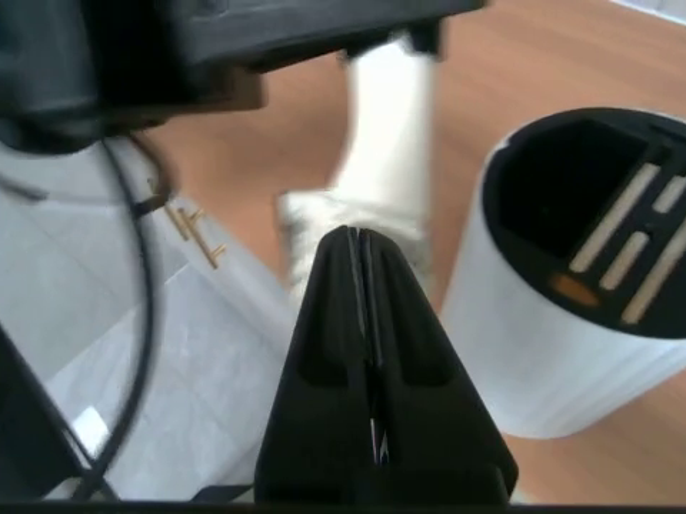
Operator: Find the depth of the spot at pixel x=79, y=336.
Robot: 1.23 metres
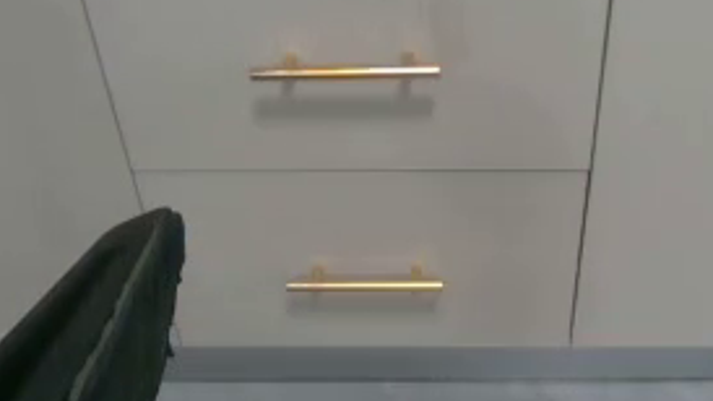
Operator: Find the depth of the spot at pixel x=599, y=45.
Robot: 0.72 metres
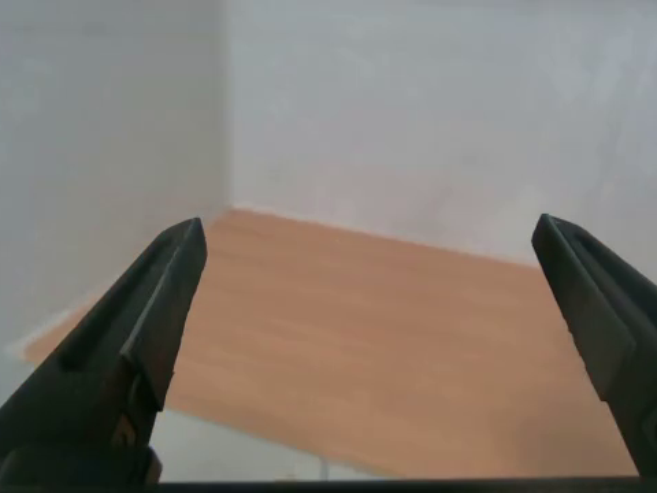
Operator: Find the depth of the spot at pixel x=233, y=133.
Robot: 1.06 metres
